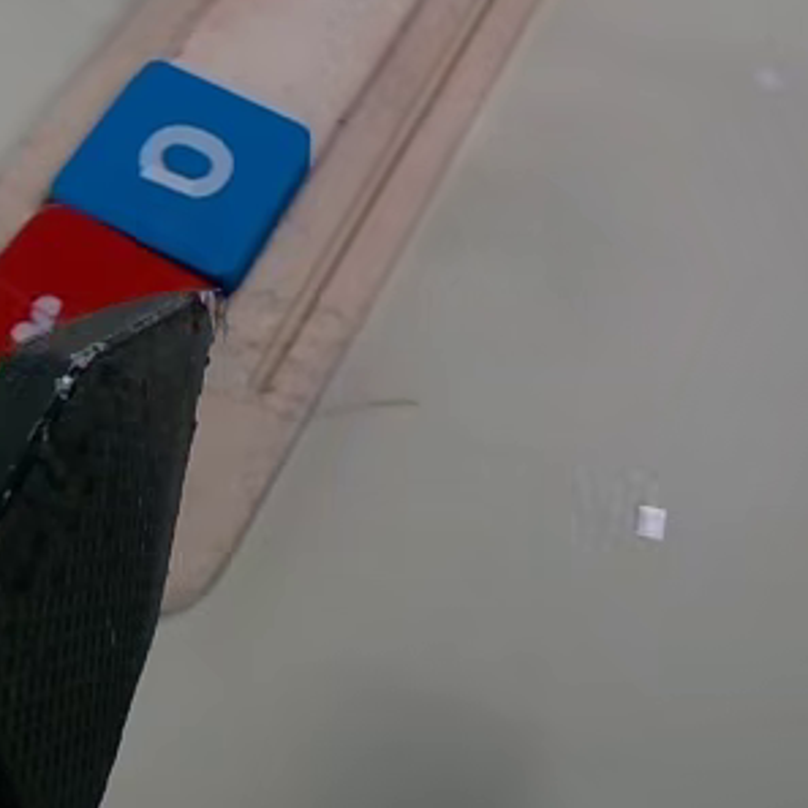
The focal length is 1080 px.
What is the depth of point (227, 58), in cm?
17.9
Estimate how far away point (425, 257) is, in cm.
17.3
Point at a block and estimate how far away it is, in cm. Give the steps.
Location: (191, 167)
Opposite edges: (101, 122), (279, 215)
Apparent size = √((279 − 101)² + (215 − 122)²) = 201 px
True size ≈ 3.1 cm
Depth = focal length × true size / apparent size = 1080 × 3.1 / 201 = 16.7 cm
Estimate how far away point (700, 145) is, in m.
0.196
